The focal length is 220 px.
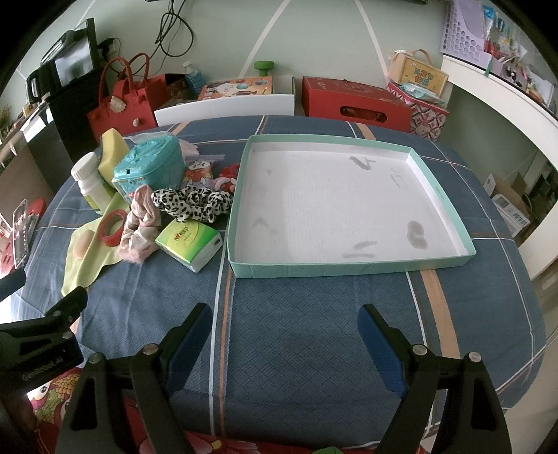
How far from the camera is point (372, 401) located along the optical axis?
0.136 metres

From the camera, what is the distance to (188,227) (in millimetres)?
217

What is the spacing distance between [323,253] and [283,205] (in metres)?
0.080

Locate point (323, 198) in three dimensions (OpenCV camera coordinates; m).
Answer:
(0.053, -0.062, 0.268)

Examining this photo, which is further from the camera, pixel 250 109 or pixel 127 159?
pixel 250 109

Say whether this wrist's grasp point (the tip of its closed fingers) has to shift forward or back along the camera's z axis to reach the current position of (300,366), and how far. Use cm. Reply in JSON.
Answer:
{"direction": "forward", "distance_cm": 2.9}

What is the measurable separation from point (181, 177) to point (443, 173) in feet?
1.529

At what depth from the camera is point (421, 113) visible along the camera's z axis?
52.1 cm

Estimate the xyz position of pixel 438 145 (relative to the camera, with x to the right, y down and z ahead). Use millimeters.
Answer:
(415, -268, 410)

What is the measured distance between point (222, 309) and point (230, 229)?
7.7 centimetres

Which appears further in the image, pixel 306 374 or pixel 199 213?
pixel 199 213

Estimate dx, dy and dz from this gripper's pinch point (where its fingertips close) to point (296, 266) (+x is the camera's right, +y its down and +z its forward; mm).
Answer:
(11, -18, 58)

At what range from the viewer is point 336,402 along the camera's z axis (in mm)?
139

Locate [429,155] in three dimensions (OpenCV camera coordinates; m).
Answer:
(0.328, -0.202, 0.364)

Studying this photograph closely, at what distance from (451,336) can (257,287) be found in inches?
8.52

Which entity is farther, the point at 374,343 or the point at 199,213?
the point at 199,213

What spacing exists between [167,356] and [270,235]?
0.592ft

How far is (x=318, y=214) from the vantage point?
9.92 inches

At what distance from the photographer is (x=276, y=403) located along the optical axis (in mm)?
139

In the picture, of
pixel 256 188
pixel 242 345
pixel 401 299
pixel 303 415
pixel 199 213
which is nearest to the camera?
pixel 303 415

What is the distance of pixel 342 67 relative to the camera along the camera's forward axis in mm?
576

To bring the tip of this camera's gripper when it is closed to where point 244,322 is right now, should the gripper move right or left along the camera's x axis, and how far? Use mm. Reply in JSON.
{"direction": "left", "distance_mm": 34}

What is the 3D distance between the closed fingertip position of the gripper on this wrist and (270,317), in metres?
0.062

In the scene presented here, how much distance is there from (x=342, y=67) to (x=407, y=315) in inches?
33.30

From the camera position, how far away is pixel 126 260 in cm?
21.4

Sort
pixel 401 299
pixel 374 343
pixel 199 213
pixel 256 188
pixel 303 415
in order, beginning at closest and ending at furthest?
pixel 374 343 < pixel 303 415 < pixel 401 299 < pixel 199 213 < pixel 256 188

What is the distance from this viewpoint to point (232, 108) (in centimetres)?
46.8
